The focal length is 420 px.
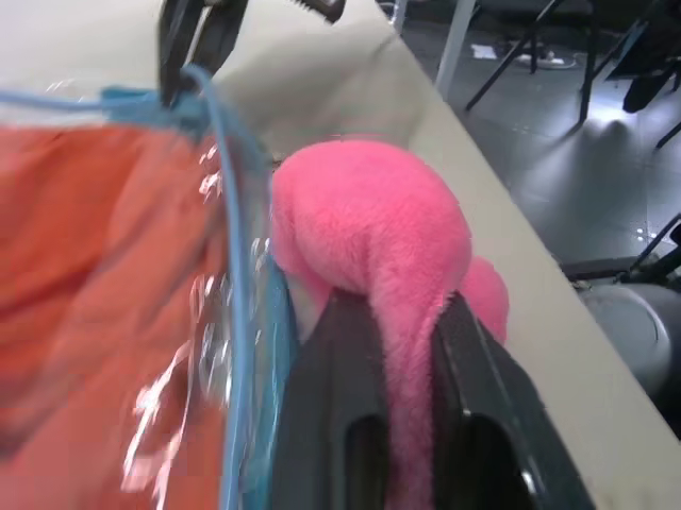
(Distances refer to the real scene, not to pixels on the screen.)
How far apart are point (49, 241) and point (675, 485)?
0.222 m

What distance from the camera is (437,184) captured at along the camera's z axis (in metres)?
0.080

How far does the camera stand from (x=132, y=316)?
0.438ft

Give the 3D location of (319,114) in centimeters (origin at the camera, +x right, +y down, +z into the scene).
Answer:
(-1.2, -8.7, 25.6)

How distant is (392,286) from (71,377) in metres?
0.108

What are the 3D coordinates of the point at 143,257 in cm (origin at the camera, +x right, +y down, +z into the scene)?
(-6.8, 0.0, 14.3)

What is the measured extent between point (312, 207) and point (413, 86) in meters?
0.243

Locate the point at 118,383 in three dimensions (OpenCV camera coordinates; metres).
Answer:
(-0.065, 0.037, 0.122)

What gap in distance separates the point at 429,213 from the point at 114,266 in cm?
11.5

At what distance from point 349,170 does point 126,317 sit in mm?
94

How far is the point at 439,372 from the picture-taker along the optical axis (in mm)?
61

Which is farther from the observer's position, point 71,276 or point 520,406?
point 71,276

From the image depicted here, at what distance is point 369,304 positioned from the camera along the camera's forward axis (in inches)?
2.79

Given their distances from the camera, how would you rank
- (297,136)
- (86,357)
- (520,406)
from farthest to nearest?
(297,136) > (86,357) > (520,406)

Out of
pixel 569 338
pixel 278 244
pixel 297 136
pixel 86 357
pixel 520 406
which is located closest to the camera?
pixel 520 406

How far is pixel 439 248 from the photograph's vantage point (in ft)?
0.233

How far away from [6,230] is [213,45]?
130 millimetres

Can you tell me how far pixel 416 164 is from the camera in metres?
0.086

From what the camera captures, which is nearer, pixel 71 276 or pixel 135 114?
pixel 71 276

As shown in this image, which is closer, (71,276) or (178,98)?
(71,276)

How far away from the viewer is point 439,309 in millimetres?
68

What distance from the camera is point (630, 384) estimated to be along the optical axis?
0.149 m

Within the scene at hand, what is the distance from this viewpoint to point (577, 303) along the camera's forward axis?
0.174 m
